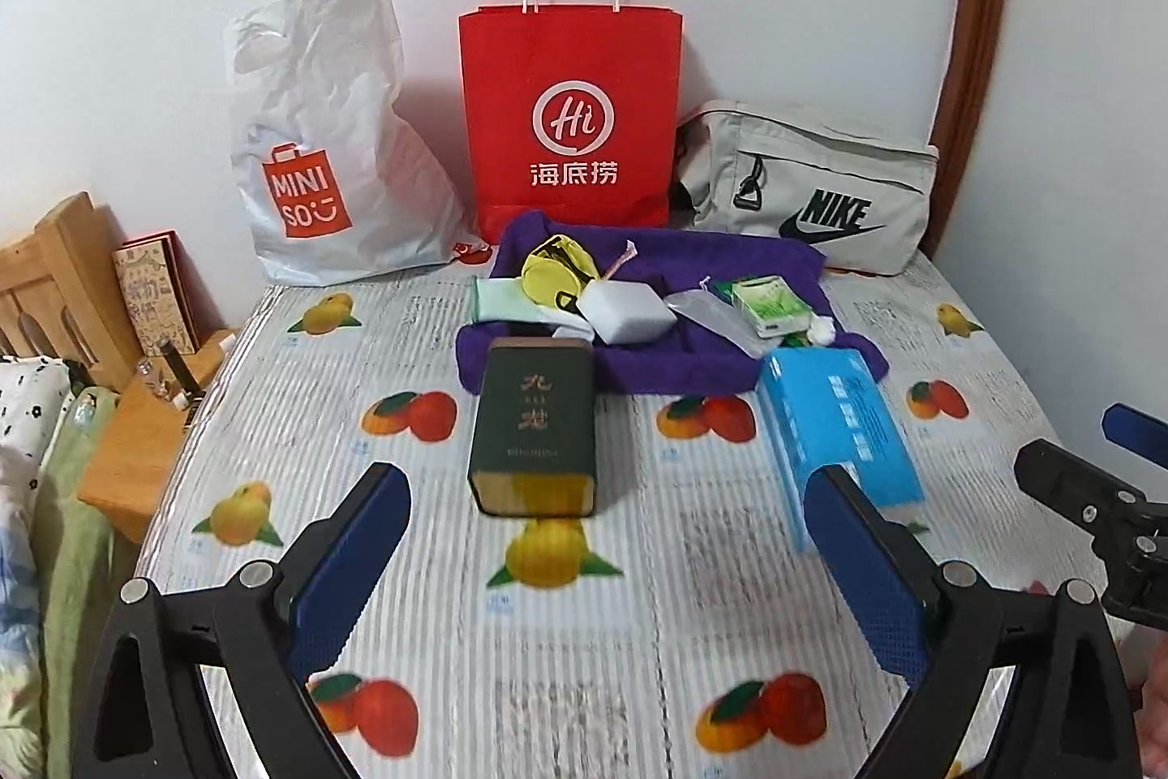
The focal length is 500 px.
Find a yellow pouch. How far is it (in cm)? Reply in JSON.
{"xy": [554, 269], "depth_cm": 43.1}
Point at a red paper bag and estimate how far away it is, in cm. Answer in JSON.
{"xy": [570, 107], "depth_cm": 48.2}
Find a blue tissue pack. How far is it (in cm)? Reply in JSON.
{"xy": [839, 415], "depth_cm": 33.1}
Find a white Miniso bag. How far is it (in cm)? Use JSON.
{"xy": [323, 156], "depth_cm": 38.5}
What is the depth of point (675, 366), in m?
0.401
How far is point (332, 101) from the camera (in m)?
0.367
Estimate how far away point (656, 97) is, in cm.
48.7
